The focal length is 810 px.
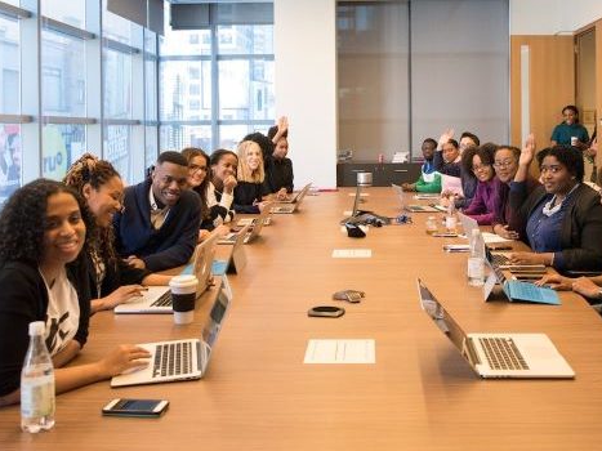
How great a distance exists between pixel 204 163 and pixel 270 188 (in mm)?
2685

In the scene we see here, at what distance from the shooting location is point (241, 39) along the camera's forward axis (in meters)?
11.8

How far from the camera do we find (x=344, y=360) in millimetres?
2041

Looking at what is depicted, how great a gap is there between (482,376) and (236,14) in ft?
34.6

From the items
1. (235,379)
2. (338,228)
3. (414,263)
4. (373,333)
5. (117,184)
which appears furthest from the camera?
(338,228)

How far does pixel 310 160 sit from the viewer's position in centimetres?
1078

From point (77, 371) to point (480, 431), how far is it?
92 centimetres

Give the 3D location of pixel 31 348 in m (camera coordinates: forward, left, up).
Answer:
(1.62, 0.52, -0.24)

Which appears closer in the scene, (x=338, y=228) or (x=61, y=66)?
(x=338, y=228)

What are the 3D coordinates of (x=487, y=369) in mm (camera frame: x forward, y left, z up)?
(1881, -443, -341)

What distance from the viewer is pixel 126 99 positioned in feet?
34.5

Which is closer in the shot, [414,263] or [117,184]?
[117,184]

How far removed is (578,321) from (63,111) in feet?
22.4

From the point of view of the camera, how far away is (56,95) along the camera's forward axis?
8.08m

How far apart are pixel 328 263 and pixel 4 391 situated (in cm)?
201

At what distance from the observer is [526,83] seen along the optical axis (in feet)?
33.7

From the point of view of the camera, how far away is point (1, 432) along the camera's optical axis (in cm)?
162

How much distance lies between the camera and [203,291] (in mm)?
2884

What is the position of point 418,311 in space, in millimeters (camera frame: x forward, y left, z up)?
(2562, -376, -275)

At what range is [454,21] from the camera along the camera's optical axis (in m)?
11.1

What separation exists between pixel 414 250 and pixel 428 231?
2.39ft

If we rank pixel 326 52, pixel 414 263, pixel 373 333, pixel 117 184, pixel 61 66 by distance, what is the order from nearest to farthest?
1. pixel 373 333
2. pixel 117 184
3. pixel 414 263
4. pixel 61 66
5. pixel 326 52

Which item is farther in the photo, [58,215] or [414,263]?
[414,263]
